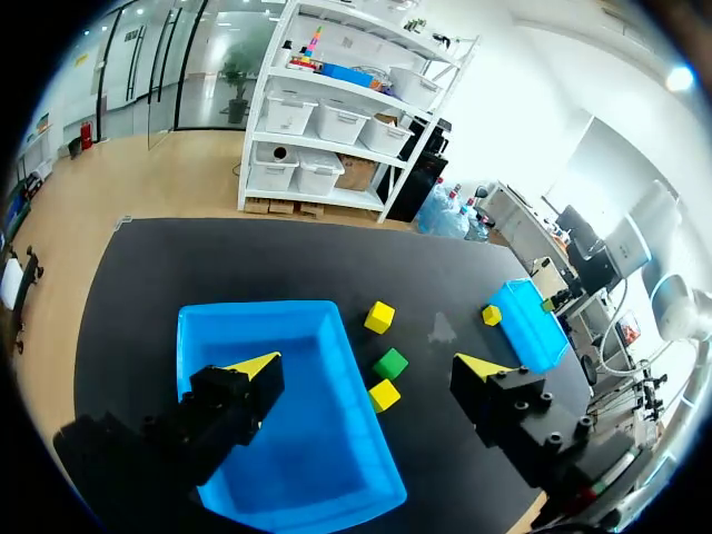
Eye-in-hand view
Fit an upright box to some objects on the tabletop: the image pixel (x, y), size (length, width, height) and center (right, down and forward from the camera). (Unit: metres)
- yellow cube: [379, 318], [0.033, 0.033, 0.029], [0.032, 0.075, 0.332] m

